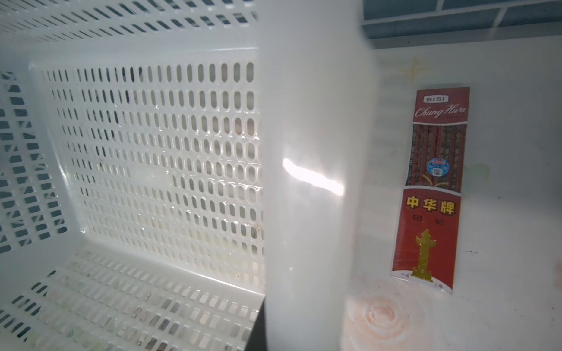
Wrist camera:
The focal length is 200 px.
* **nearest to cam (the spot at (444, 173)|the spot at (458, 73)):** the spot at (444, 173)
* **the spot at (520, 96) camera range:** 0.20 m
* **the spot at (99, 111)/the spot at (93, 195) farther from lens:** the spot at (93, 195)
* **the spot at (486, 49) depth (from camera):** 0.23 m
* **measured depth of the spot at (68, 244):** 0.24 m
